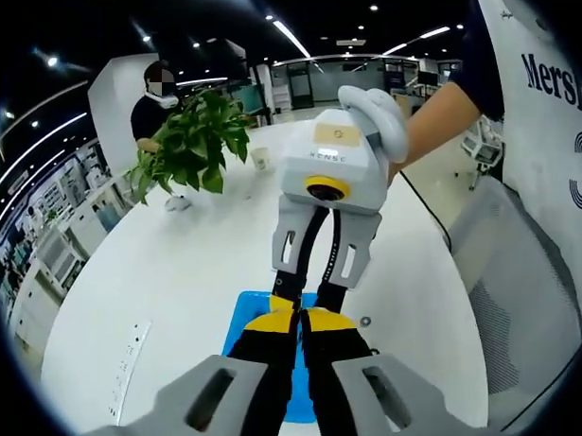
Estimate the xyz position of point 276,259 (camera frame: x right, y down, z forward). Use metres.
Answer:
(-0.012, 0.034, 0.162)

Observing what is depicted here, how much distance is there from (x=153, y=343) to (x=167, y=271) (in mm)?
186

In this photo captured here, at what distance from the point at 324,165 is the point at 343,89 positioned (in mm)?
62

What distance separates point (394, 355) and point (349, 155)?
257 mm

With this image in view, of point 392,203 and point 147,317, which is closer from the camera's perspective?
point 147,317

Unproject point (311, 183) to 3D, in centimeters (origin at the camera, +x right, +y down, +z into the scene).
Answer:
(1.1, -1.9, 10.8)

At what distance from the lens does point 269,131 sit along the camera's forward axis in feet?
4.38

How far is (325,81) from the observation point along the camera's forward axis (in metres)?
4.84

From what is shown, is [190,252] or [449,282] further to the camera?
[190,252]

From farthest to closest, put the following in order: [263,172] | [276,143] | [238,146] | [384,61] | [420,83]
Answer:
[384,61] > [420,83] > [276,143] > [263,172] > [238,146]

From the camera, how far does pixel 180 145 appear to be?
0.41 metres

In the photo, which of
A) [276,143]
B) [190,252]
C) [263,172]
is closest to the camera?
[190,252]

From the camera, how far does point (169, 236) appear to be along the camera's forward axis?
0.51m

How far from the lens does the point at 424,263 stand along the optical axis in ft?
0.96

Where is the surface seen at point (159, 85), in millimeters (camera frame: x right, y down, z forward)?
(-914, -910, 919)

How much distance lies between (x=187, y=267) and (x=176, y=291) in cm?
6.8

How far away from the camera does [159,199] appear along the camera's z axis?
2.538 ft

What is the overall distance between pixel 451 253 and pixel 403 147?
36.1cm

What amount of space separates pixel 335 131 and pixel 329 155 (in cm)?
1.7

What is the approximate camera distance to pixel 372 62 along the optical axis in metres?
4.09

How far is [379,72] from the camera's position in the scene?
4.21 meters

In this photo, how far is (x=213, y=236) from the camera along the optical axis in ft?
1.55

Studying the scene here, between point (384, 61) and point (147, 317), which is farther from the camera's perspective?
point (384, 61)
